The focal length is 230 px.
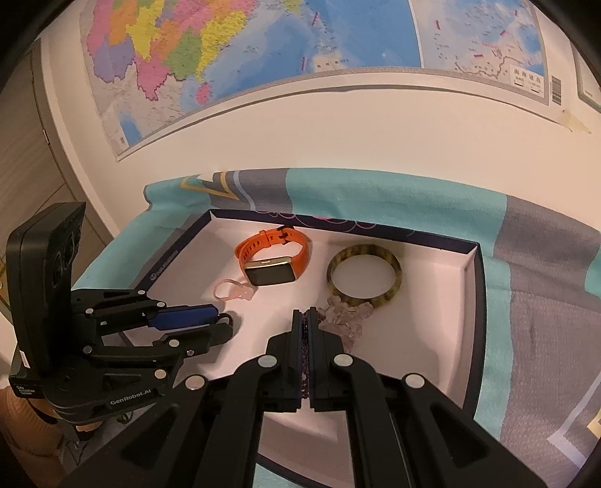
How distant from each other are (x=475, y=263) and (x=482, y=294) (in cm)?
3.6

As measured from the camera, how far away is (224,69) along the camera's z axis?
0.671ft

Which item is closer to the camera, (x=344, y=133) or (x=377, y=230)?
(x=377, y=230)

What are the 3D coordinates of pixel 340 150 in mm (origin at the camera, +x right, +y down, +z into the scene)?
(42, -121, 233)

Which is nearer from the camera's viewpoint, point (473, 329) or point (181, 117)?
point (473, 329)

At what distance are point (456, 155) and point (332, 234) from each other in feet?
0.50

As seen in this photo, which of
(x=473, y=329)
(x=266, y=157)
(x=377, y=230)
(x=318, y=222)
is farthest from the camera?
(x=266, y=157)

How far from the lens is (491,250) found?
184mm

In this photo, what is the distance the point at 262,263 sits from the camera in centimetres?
18.9

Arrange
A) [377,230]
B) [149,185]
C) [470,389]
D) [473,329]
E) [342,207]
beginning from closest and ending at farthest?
[470,389], [473,329], [377,230], [342,207], [149,185]

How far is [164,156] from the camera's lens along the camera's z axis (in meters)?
0.38

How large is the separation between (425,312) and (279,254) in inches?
5.68

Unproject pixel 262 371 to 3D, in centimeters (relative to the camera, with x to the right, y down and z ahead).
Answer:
(-1.4, 3.9, 7.3)

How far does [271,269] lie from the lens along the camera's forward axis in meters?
0.19

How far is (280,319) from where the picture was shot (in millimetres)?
177

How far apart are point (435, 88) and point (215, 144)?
0.996 ft

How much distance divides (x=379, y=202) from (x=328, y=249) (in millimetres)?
79

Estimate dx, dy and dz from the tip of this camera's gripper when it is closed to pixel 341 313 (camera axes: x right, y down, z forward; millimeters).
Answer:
(26, 0, 22)

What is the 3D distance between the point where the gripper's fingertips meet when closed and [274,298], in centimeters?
6.7

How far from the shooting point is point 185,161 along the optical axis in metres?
0.36

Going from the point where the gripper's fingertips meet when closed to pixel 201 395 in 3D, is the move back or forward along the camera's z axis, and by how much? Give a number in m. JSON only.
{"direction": "back", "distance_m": 0.070}

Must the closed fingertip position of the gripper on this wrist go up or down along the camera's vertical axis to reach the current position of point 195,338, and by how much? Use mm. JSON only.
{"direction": "down", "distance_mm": 19}

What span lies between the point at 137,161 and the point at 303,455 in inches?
26.01

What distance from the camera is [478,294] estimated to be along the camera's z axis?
124mm

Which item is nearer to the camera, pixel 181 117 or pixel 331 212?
pixel 331 212

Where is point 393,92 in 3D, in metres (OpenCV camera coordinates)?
(0.085, -0.157, 0.161)

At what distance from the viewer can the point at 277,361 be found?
0.259 feet
